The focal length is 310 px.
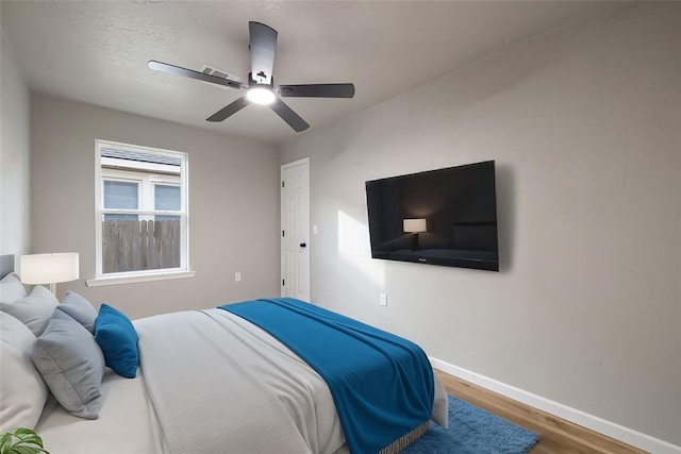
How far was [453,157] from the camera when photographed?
2697 mm

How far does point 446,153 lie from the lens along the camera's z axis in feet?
9.02

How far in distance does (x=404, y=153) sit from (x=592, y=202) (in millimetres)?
1576

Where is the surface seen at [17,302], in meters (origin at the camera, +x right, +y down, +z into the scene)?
(-1.65, 0.39, 1.59)

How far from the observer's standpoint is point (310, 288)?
4352 millimetres

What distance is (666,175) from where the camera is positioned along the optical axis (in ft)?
5.69

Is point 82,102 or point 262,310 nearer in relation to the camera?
point 262,310

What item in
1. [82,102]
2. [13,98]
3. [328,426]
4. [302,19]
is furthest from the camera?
[82,102]

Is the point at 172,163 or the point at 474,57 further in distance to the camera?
the point at 172,163

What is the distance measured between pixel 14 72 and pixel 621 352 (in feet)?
15.4

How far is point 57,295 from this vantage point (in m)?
3.20

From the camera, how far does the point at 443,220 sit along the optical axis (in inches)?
104

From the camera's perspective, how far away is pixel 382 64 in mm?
2541

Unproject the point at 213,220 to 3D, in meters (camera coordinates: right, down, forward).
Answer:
(-1.75, -0.09, 4.27)

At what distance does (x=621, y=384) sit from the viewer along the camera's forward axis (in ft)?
6.19

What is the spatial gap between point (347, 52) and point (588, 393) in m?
2.89

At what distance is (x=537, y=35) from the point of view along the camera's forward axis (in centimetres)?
219

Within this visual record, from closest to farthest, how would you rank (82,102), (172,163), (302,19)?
(302,19) → (82,102) → (172,163)

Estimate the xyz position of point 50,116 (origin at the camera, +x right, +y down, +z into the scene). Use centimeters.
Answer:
(-297, -113, 317)

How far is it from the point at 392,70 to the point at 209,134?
272 cm

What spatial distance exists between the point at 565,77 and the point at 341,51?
1568mm

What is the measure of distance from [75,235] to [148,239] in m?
0.72

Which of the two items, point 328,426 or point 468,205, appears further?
point 468,205
